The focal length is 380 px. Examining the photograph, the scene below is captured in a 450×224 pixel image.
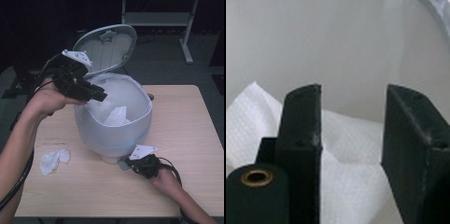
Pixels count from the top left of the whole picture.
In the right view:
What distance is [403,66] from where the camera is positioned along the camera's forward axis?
260 mm

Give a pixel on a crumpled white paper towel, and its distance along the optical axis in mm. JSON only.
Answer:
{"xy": [343, 172], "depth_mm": 254}

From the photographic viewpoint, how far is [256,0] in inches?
9.43

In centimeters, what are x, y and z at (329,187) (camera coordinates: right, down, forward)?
(-0.6, 4.8, 24.9)

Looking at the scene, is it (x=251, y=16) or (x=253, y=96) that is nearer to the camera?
(x=251, y=16)

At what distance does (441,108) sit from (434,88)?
0.64 inches

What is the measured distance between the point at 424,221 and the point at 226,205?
1.64 inches

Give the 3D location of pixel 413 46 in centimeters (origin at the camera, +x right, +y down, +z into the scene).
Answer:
(4.7, -4.1, 24.1)

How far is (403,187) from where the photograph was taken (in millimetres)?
91

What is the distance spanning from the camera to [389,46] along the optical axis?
0.841ft

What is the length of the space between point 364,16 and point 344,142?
88 millimetres

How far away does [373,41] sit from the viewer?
0.257 meters

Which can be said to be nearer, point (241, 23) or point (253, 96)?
point (241, 23)

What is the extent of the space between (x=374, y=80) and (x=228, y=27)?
11.0 cm

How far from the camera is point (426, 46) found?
22.9cm

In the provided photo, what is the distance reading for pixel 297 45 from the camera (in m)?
0.265

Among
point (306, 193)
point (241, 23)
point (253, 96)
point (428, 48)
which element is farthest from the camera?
point (253, 96)

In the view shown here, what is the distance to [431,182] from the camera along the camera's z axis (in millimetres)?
79
